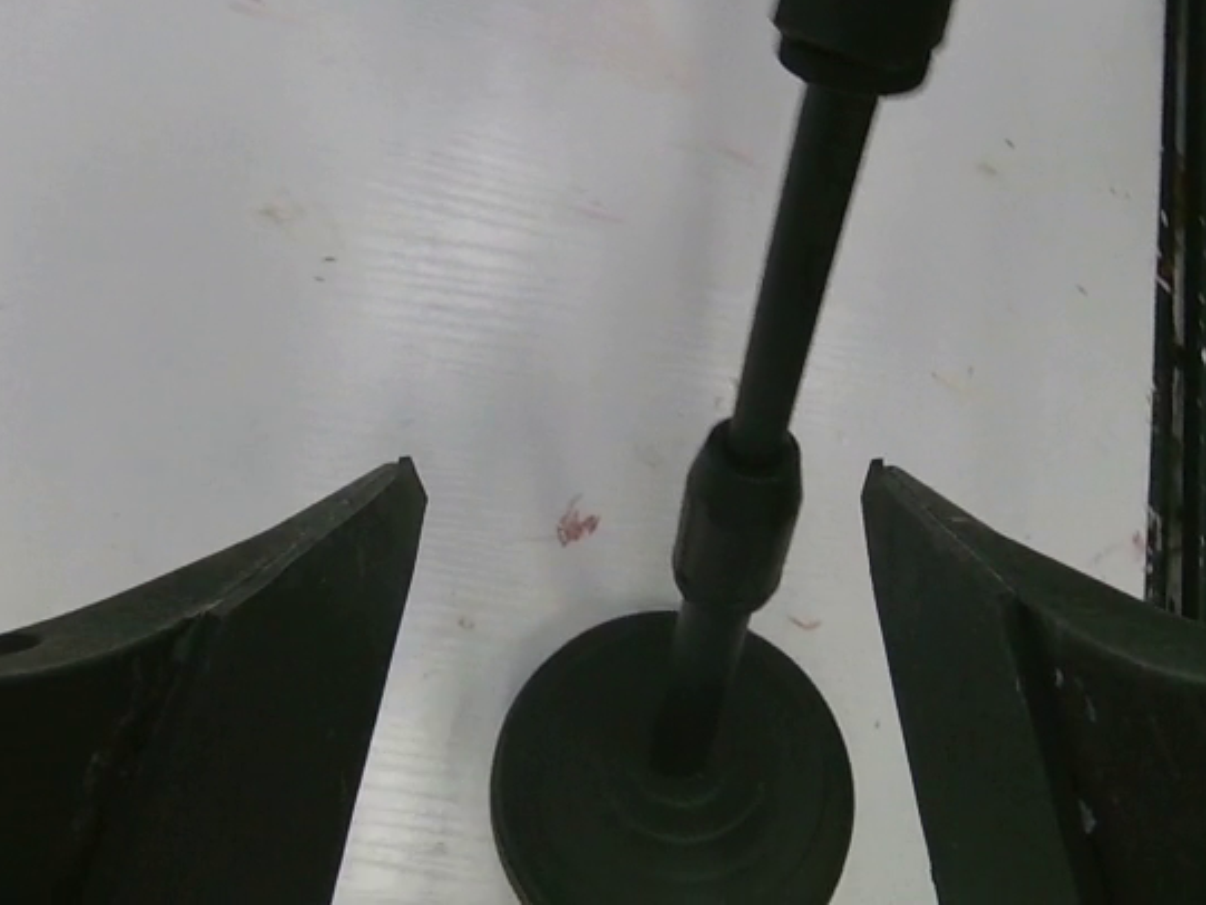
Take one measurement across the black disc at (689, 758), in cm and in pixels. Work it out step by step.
True size: about 11.1 cm
Edges: (495, 758), (848, 758)
Size in the image = 848 - 495 = 353 px
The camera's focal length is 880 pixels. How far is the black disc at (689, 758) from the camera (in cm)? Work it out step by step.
Distance from the camera = focal length * true size / size in the image = 880 * 11.1 / 353 = 27.7 cm
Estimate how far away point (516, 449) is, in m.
0.310
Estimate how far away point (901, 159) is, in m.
0.364
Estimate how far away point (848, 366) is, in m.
0.343
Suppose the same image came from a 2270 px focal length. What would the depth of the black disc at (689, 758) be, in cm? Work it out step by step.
Distance from the camera = focal length * true size / size in the image = 2270 * 11.1 / 353 = 71.4 cm
